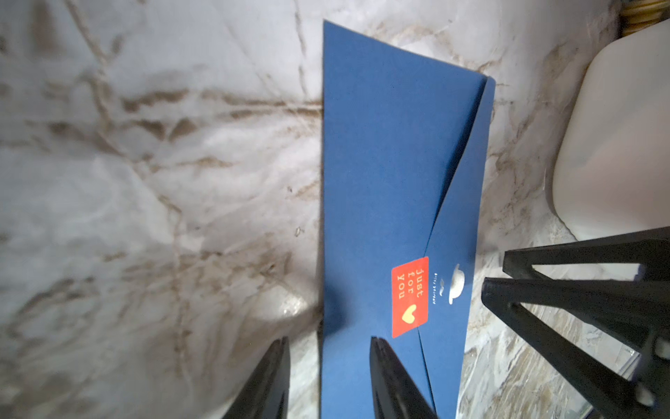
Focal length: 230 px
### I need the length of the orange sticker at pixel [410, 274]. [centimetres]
About 3.6 cm

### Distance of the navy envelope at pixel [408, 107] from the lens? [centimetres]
About 10.9 cm

